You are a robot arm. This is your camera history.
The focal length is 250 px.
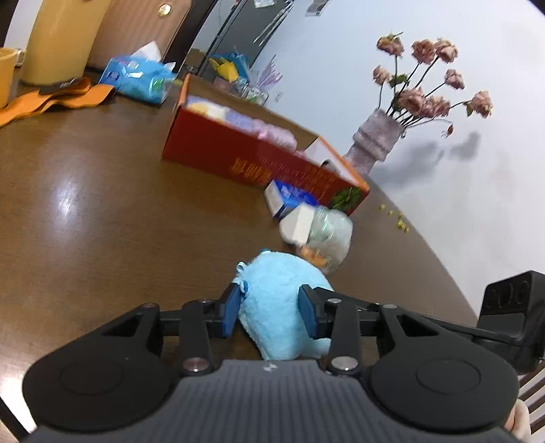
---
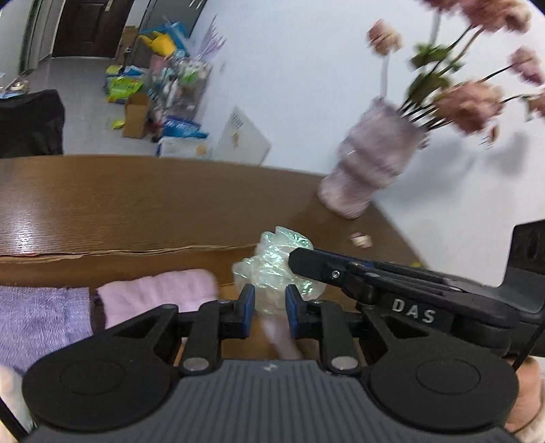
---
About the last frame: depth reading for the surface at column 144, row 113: 153.4 centimetres
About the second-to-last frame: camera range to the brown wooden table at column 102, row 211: 17.6 centimetres
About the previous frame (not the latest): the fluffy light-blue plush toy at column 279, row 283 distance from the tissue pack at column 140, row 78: 42.0 centimetres
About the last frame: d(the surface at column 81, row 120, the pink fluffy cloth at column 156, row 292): 218.8 centimetres
